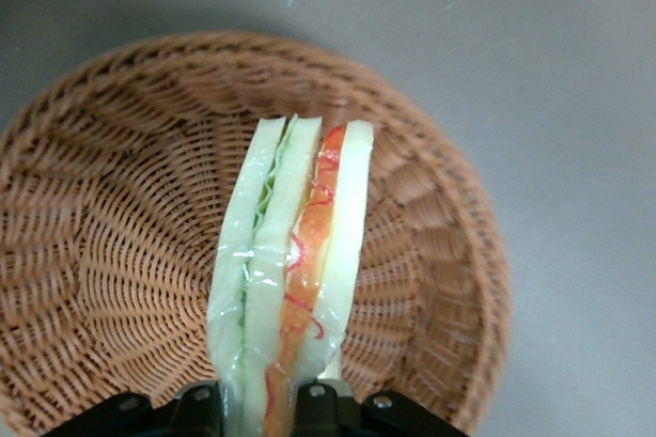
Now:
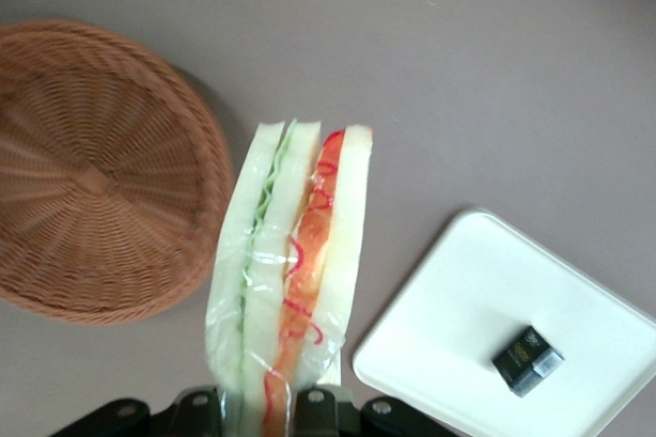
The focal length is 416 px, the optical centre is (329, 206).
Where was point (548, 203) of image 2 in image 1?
out of view
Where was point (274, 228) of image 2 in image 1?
moved
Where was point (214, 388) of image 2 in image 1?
on the gripper
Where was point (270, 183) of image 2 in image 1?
moved
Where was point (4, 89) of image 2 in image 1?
[186, 114]
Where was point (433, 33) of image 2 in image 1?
out of view
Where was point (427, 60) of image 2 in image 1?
out of view
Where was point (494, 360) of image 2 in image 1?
out of view
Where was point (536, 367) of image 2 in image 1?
out of view
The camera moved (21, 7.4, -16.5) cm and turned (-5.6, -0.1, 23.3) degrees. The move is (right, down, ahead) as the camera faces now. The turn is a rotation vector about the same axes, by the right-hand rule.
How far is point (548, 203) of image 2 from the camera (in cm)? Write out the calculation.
Same point in image 1: out of view, so can't triangulate
Depth: about 48.8 cm
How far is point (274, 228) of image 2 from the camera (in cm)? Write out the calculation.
Same point in image 1: it moved, so can't triangulate
Depth: about 13.1 cm
